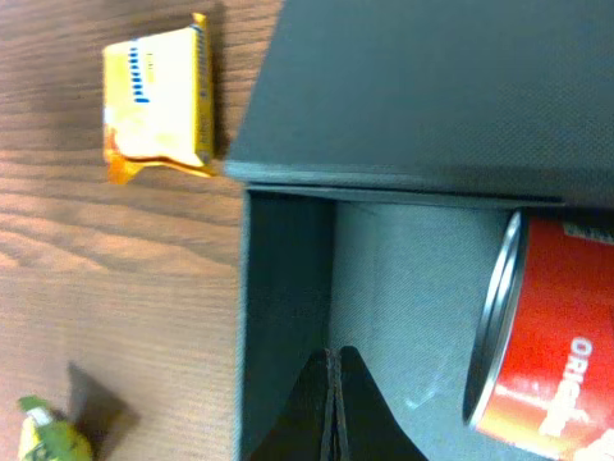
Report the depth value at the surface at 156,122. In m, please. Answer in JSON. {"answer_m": 0.186}
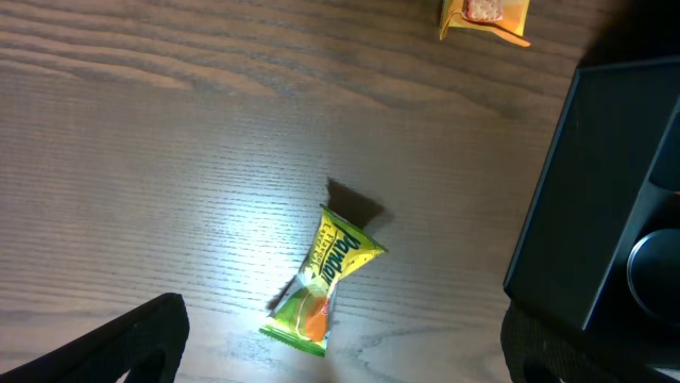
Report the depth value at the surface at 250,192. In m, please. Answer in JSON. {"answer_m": 0.260}
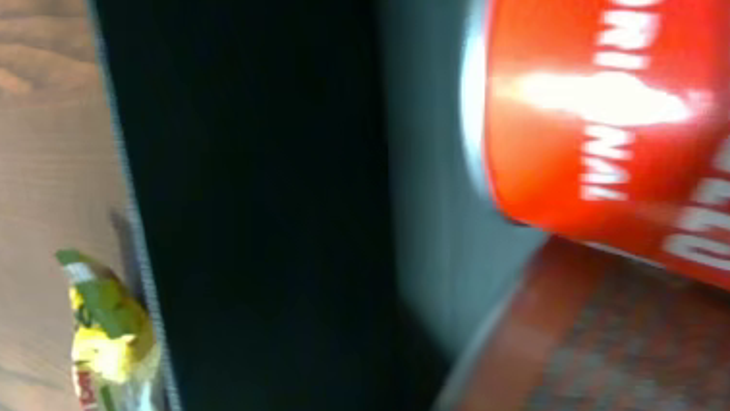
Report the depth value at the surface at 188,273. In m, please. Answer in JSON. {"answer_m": 0.121}
